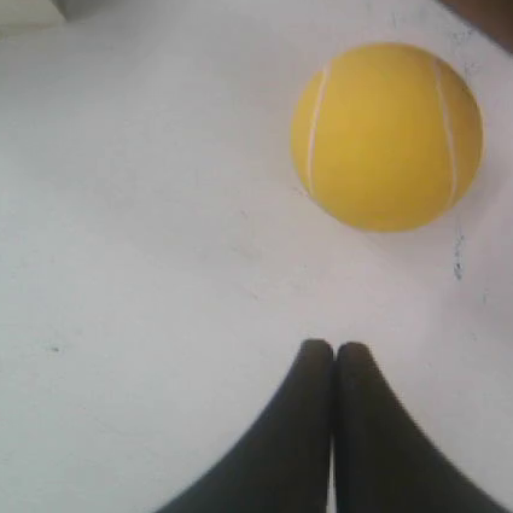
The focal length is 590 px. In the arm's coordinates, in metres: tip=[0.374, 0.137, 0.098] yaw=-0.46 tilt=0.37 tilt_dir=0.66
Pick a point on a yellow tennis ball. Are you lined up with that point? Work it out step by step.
Yellow tennis ball: at (386, 127)
Going straight down, the gripper lands at: (285, 314)
Error right in the picture ≈ 0.021 m
Error up in the picture ≈ 0.059 m
Picture right, in the arm's axes = (cos(yaw), sin(yaw)) = (cos(-0.46), sin(-0.46)) = (0.896, -0.444)
Picture up, in the arm's axes = (-sin(yaw), cos(yaw)) = (0.444, 0.896)
Move = error right × picture right + error up × picture up = 0.021 × (0.896, -0.444) + 0.059 × (0.444, 0.896) = (0.045, 0.044) m
New position = tip + move = (0.374, 0.137) + (0.045, 0.044) = (0.419, 0.181) m
Length of the move = √(0.045² + 0.044²) = 0.063 m
Lined up (within 0.02 m)? 0.063 ≥ 0.02, so no
